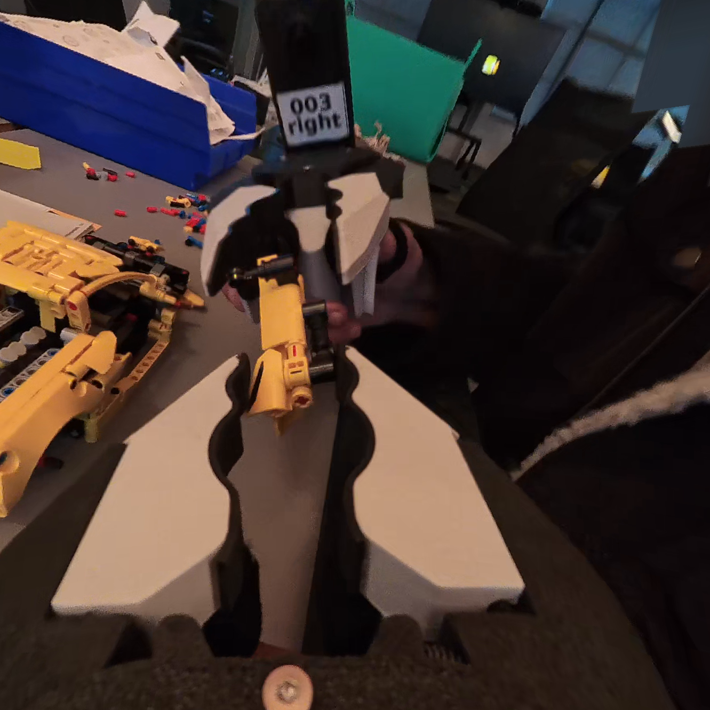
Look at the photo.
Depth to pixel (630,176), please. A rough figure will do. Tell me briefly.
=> Maybe 317 cm.
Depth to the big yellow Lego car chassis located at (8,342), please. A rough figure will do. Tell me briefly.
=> Maybe 20 cm.
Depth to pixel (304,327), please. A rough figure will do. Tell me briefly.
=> Maybe 14 cm.
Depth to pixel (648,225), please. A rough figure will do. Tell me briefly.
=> Maybe 30 cm.
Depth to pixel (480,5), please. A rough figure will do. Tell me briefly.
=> Maybe 562 cm.
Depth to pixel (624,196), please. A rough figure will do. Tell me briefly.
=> Maybe 315 cm.
